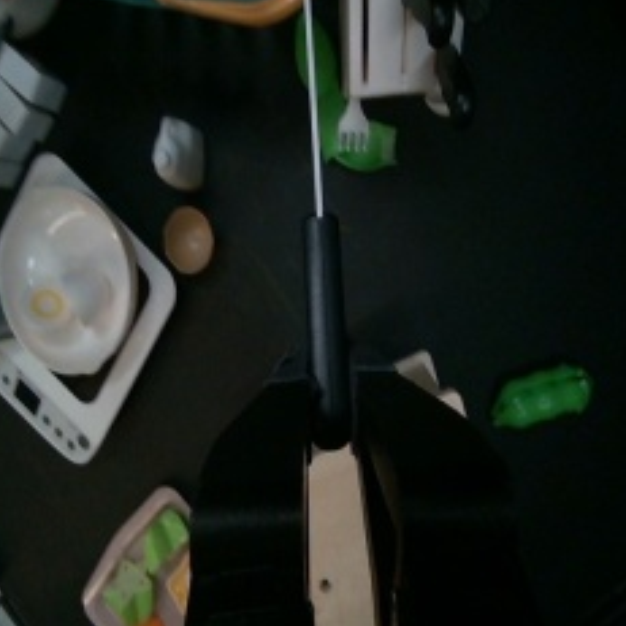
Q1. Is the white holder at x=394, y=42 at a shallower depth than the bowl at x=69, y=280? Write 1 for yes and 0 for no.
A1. 1

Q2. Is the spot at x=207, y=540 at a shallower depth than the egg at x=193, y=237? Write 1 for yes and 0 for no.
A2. 1

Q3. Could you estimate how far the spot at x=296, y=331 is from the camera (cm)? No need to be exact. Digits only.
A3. 40

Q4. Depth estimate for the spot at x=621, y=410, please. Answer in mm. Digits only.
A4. 393

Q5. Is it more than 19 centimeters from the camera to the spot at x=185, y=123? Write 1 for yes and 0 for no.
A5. 1

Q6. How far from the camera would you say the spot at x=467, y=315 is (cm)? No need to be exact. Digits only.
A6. 39

